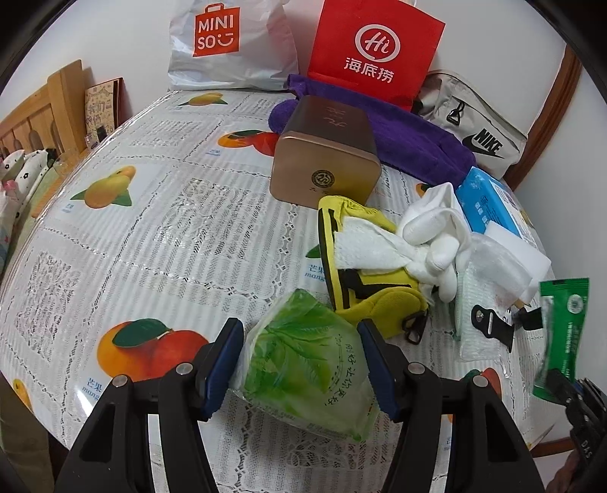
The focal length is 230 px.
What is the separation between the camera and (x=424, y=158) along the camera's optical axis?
0.810 ft

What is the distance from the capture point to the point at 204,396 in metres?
0.062

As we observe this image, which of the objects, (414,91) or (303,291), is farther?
(414,91)

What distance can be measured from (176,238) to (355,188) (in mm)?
141

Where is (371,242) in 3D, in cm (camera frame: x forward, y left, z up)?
(15.4, -4.9, 1.5)

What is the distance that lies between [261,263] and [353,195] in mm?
90

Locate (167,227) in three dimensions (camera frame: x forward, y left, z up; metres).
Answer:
(0.156, 0.101, 0.027)

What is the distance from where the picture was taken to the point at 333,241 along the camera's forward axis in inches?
5.88

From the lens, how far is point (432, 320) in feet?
0.524

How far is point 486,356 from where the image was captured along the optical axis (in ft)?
0.488

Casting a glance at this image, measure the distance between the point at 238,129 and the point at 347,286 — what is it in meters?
0.237

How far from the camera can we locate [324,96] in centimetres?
34.5

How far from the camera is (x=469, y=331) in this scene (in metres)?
0.145

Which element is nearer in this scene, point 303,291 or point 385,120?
point 303,291

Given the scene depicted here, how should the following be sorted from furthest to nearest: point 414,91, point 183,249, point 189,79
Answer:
point 414,91 → point 189,79 → point 183,249

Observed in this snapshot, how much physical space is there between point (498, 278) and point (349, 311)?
6.31 inches

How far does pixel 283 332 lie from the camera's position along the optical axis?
0.087 meters
